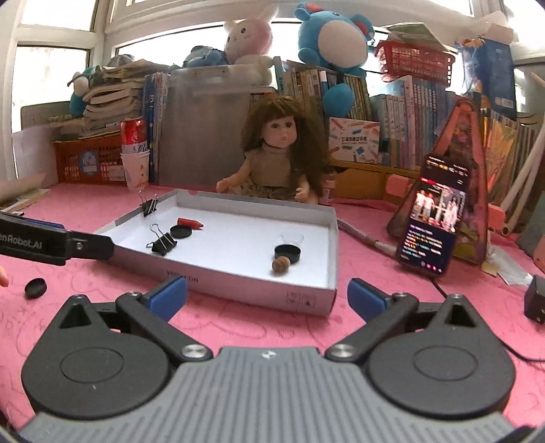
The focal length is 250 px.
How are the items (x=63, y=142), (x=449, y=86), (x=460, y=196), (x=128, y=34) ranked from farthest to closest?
(x=128, y=34) → (x=63, y=142) → (x=449, y=86) → (x=460, y=196)

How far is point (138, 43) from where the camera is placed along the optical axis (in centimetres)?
71.4

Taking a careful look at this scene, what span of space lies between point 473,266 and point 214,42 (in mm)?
914

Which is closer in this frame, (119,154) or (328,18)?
(328,18)

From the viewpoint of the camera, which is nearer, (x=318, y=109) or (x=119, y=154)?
(x=318, y=109)

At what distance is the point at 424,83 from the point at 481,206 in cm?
36.5

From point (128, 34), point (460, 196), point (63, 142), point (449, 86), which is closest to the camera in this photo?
point (460, 196)

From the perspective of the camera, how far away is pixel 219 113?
57.0 centimetres

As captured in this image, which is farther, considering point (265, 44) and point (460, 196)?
point (265, 44)

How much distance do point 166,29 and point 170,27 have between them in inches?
0.68

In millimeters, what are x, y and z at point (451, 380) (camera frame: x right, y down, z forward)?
(41, 36, 37)

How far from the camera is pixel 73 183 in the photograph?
631 millimetres

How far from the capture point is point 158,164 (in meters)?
0.609

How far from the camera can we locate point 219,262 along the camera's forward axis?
311 millimetres

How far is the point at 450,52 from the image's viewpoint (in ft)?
1.363

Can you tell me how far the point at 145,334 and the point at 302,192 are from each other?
40.3 centimetres

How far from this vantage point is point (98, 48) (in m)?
0.685

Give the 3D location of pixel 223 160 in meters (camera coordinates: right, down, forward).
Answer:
(-0.110, -0.136, 0.593)

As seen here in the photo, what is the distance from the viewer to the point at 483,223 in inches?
11.38

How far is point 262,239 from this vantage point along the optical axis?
0.374 meters

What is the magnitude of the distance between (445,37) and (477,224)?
672 millimetres

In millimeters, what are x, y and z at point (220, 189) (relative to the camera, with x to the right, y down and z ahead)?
(-93, -53, 479)

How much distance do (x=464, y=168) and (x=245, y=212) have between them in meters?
0.370
